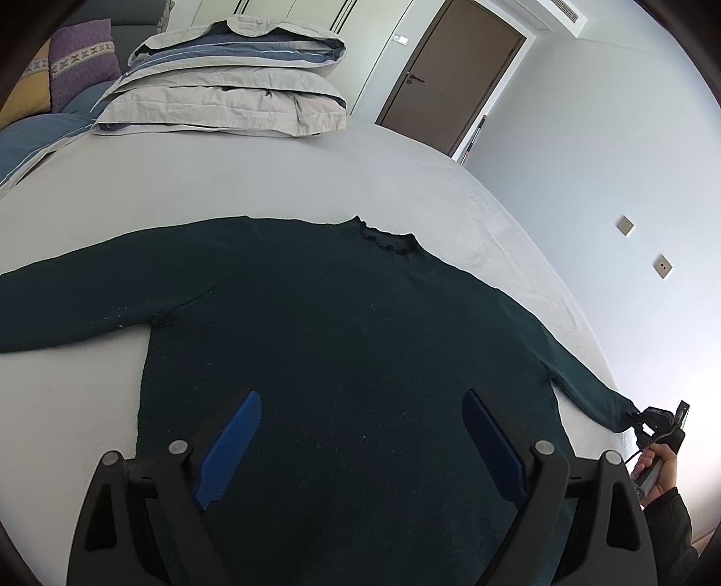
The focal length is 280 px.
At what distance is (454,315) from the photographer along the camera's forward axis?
1.094 ft

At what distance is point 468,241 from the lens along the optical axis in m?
0.555

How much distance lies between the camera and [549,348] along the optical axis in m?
0.388

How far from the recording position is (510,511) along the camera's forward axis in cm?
18.2

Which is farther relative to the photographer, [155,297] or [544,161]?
[544,161]

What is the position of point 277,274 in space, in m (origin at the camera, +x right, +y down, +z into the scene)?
(-0.080, -0.038, 0.260)

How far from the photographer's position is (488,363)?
0.300 metres

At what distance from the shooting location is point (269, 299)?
0.237 metres

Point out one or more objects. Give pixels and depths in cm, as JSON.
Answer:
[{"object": "dark green knitted sweater", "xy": [342, 342], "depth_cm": 23.9}, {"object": "frilled collar", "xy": [387, 237], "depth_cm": 40.1}, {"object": "white-sheeted bed", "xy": [253, 180], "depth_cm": 39.4}]

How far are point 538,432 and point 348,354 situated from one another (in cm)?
24.9

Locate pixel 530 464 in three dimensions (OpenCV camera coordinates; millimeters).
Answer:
(50, 45, 62)

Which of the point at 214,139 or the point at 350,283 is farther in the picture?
the point at 214,139

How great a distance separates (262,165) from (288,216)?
0.178 metres

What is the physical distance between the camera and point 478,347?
0.312 m

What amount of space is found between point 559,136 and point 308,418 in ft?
7.300

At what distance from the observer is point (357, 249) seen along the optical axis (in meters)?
0.354

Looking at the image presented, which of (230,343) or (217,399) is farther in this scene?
(230,343)

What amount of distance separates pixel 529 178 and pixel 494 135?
0.702m
